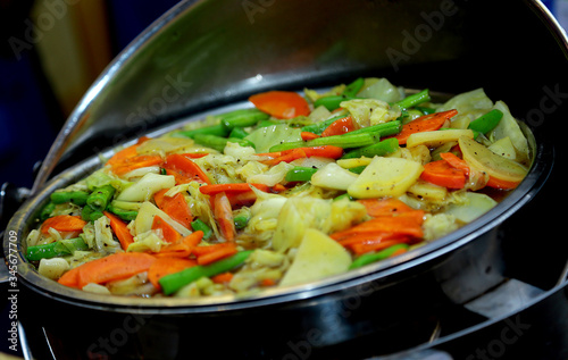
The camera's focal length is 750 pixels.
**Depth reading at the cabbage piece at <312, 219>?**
18.2 inches.

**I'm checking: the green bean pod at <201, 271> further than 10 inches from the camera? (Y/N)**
Y.

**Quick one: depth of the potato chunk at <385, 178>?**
19.3 inches.

